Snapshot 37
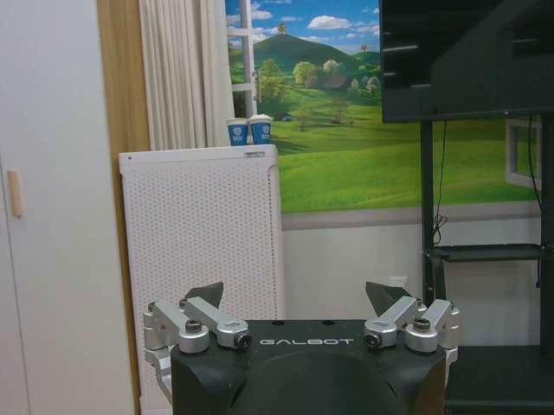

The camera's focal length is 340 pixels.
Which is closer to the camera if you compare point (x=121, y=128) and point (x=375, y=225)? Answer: Point (x=121, y=128)
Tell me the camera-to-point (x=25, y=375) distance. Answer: About 1.28 m
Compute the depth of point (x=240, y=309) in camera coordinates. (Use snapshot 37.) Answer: About 1.23 m
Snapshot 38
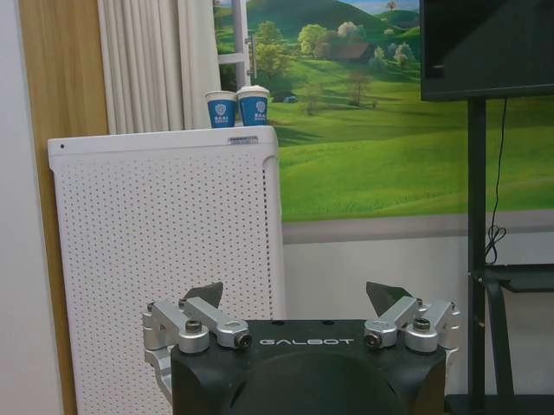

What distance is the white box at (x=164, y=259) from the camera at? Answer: About 0.84 m
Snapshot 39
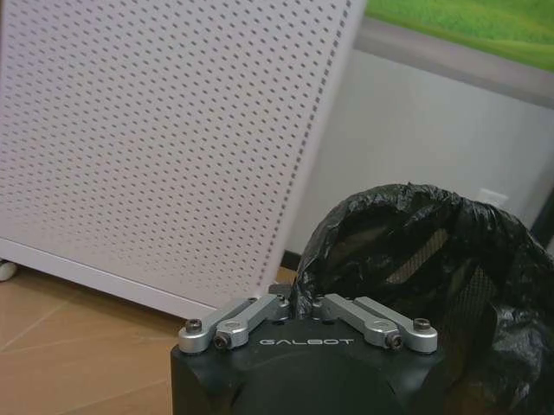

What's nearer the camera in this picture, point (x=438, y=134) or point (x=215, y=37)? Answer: Point (x=215, y=37)
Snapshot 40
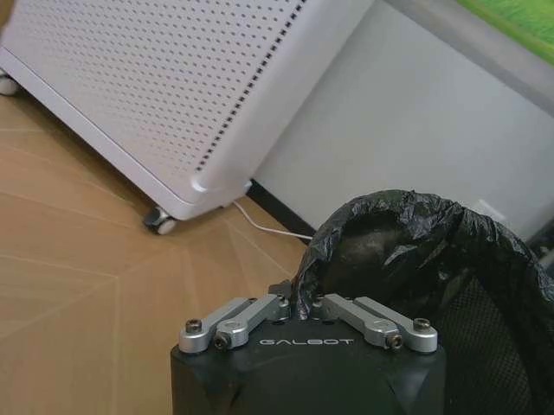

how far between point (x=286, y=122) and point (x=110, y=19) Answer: About 0.41 m
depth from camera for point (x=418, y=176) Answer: About 0.97 m
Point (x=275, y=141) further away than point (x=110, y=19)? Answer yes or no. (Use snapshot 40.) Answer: Yes
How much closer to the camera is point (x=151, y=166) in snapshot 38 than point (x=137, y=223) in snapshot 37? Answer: 0.40 m
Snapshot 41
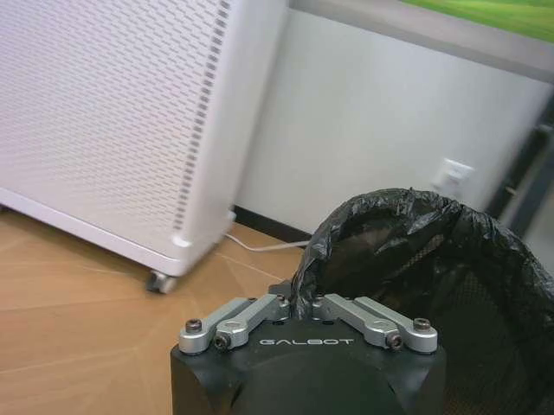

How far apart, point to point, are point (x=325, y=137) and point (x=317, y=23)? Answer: About 0.32 m
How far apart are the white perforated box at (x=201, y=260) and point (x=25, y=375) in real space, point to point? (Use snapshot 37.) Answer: About 0.81 m
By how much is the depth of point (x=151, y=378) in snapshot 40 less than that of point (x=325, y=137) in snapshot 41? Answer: 0.60 m
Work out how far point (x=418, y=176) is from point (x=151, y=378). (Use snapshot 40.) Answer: About 0.84 m
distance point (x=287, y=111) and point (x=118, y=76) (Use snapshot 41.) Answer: About 0.54 m
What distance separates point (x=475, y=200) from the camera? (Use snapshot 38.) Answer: About 1.13 m
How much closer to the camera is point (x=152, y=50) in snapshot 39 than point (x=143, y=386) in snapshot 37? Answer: 0.75 m
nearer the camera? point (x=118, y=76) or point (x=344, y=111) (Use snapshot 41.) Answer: Point (x=118, y=76)
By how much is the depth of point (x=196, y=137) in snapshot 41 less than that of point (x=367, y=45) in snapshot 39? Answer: 0.30 m
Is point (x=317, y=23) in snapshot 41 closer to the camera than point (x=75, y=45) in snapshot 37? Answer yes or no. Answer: Yes
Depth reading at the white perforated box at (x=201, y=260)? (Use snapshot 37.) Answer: About 1.22 m
